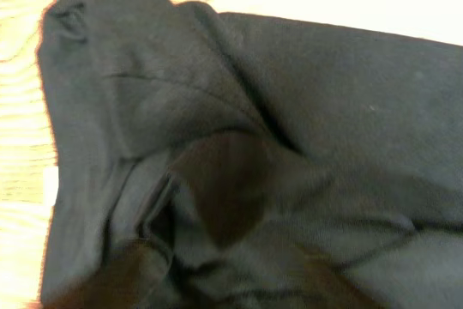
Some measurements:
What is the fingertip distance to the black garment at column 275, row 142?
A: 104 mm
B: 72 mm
B
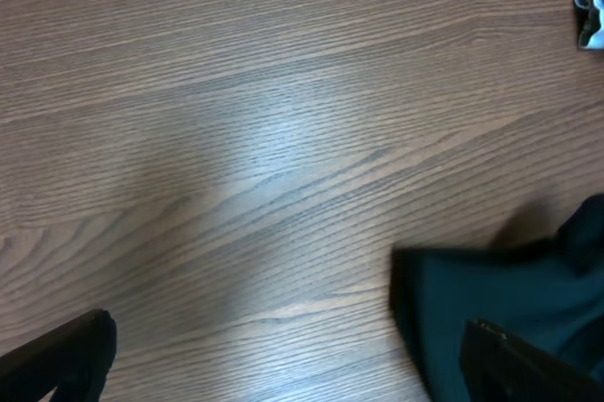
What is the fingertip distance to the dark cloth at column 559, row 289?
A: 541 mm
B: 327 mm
B
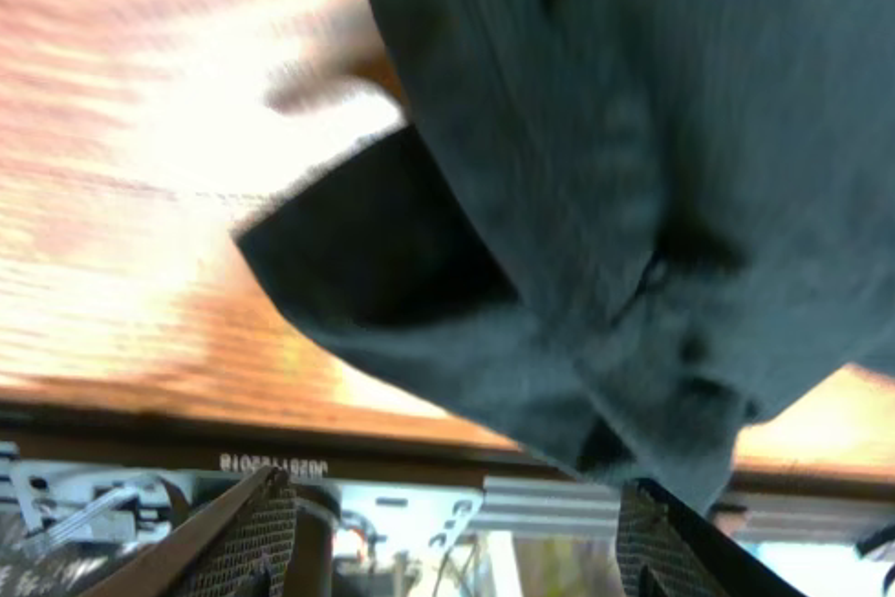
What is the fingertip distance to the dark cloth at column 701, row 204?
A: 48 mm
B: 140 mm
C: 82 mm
B
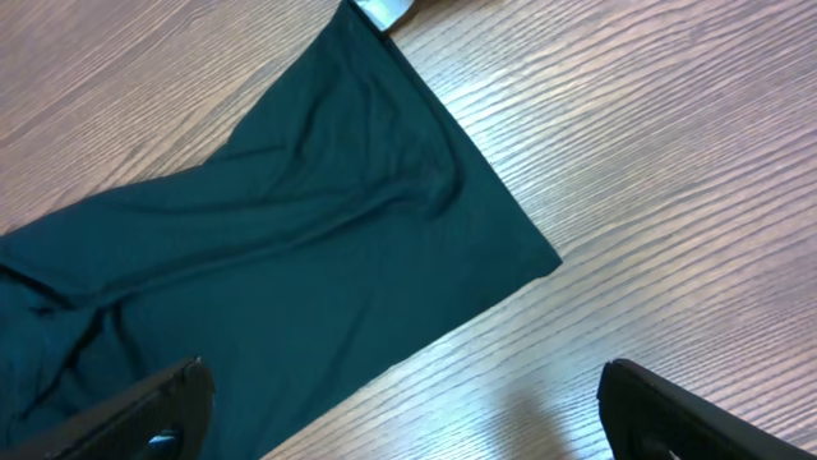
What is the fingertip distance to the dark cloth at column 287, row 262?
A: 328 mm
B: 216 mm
A
